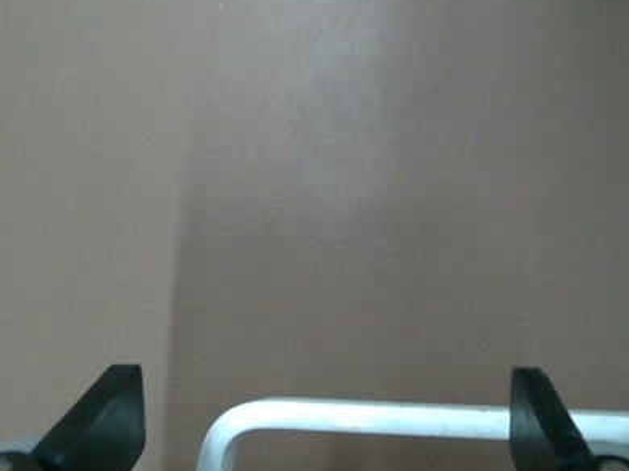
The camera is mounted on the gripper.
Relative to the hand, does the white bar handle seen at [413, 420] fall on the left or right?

Right.

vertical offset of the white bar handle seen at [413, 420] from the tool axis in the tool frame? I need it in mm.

Down by 13 mm.

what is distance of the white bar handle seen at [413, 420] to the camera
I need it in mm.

181 mm.

